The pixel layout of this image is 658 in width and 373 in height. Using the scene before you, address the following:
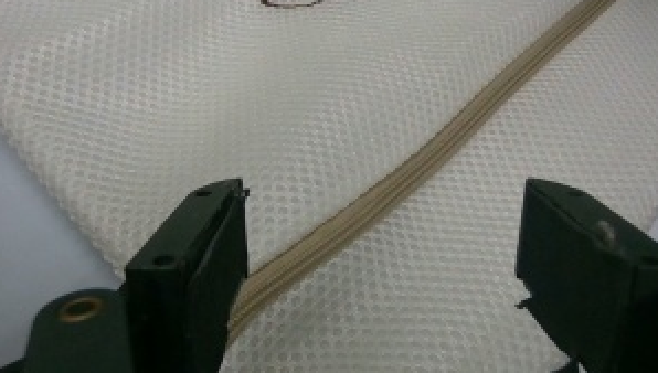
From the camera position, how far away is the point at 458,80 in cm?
20.6

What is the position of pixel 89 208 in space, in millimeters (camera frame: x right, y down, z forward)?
(-79, 7, 161)

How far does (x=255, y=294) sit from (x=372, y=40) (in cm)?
12.7

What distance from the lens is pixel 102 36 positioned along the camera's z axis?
20.2 centimetres

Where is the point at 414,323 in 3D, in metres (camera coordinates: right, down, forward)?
(0.027, 0.043, 0.150)

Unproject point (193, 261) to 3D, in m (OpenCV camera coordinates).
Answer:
(-0.020, 0.011, 0.073)

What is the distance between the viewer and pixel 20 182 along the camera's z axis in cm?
16.4

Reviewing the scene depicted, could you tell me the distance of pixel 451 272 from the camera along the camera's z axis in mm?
159

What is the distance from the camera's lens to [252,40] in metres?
0.209

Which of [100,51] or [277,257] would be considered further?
[100,51]

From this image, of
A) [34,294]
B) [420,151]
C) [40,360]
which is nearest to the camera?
[40,360]

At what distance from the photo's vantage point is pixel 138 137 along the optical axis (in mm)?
178

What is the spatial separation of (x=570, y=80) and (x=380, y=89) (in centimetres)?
9.2

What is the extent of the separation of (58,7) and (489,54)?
19.2 cm

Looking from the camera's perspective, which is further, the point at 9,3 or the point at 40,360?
the point at 9,3

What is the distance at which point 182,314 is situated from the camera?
0.069 metres

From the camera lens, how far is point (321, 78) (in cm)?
20.1

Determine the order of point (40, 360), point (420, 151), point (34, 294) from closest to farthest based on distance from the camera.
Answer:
point (40, 360), point (34, 294), point (420, 151)

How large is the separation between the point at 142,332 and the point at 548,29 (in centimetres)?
23.3

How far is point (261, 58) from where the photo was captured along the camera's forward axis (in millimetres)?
204

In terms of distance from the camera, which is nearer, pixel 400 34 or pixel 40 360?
pixel 40 360

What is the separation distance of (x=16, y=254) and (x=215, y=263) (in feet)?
0.341

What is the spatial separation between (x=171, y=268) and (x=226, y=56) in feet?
0.499
